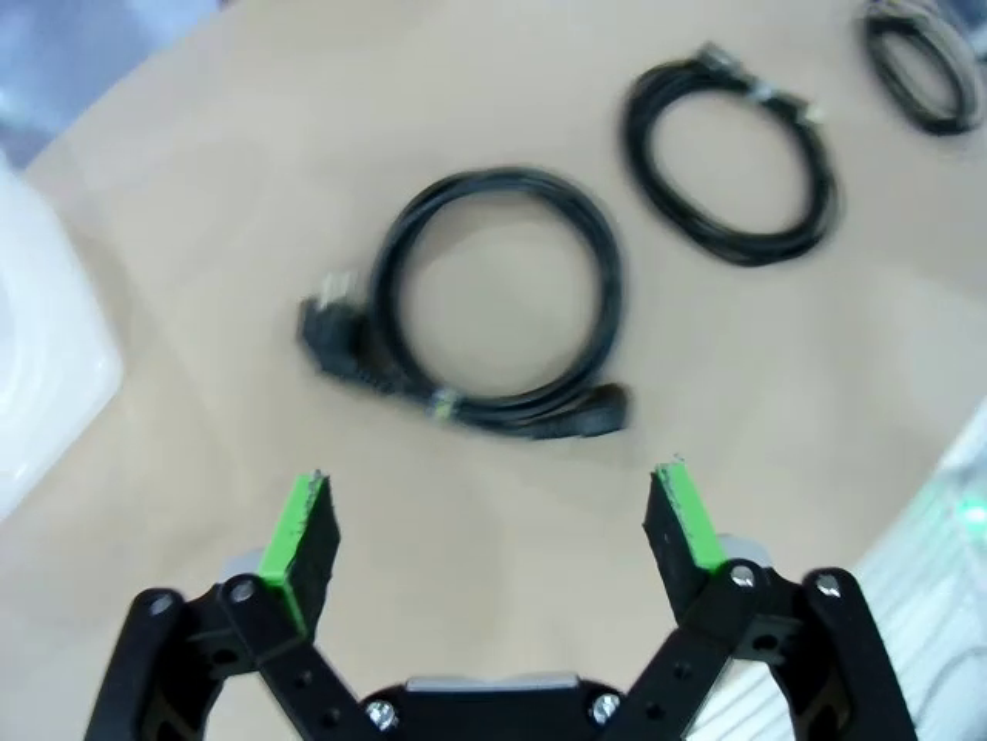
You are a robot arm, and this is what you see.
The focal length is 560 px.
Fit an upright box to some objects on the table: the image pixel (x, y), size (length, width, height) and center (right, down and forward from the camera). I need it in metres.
coiled black power cable: [369, 348]; [0.172, 0.149, 0.027]; [-0.014, -0.042, 0.299] m
coiled black power cable: [711, 68]; [0.157, 0.145, 0.022]; [0.159, -0.138, 0.319] m

